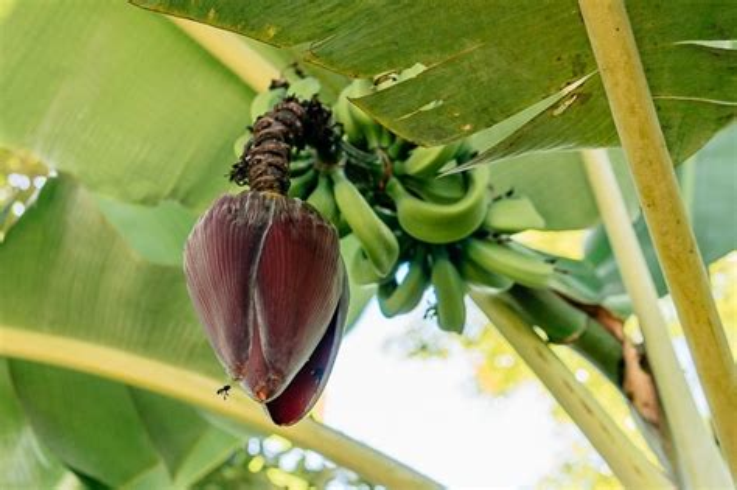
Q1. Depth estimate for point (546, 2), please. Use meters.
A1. 1.39 metres

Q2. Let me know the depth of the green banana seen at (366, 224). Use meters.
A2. 1.62 metres

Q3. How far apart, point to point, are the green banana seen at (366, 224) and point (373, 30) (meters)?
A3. 0.27 metres

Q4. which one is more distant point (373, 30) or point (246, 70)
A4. point (246, 70)

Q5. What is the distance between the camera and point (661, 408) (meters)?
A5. 1.73 metres

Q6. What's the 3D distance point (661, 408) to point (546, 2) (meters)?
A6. 0.52 metres

